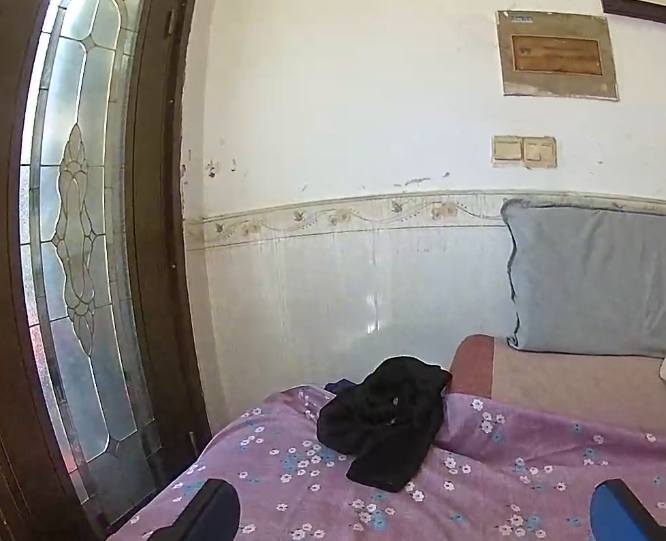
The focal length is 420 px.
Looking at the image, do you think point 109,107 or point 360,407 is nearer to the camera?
point 360,407

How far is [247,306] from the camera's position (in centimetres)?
139.7

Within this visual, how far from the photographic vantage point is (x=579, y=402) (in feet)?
2.44

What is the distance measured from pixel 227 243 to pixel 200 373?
453mm

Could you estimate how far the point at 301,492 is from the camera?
28.70 inches

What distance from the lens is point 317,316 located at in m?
1.30

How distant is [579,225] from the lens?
901 mm

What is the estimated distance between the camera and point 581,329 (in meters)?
0.86

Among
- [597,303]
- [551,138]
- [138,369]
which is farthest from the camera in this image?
[138,369]

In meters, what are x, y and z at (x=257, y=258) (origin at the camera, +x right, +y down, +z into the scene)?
(-0.249, -0.043, 1.365)

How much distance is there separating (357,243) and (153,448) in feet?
2.92

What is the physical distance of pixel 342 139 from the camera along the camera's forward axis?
122.7 cm

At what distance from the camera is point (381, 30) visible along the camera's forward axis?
1.16 metres

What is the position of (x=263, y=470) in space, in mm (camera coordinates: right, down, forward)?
(-163, 416, 815)

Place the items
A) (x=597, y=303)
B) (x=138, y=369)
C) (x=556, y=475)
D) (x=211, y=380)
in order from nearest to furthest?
(x=556, y=475) → (x=597, y=303) → (x=138, y=369) → (x=211, y=380)

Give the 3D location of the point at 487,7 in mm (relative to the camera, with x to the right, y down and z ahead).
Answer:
(401, -829, 1030)

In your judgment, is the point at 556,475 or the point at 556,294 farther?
the point at 556,294

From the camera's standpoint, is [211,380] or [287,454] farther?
[211,380]

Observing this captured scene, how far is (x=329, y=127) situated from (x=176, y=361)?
87.9 cm

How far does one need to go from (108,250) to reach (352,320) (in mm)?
763

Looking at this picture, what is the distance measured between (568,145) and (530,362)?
2.006 feet

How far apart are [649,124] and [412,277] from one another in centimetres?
84.0

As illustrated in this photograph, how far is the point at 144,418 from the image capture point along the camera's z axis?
3.751 feet
